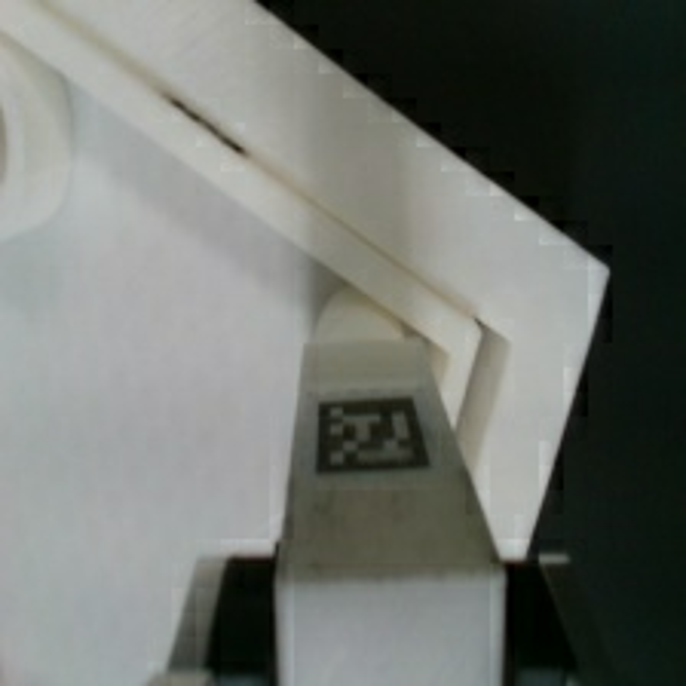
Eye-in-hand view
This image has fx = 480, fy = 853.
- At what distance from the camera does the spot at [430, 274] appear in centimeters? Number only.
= 12.8
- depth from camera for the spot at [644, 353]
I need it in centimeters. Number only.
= 16.0
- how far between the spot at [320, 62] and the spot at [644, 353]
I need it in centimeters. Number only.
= 11.9
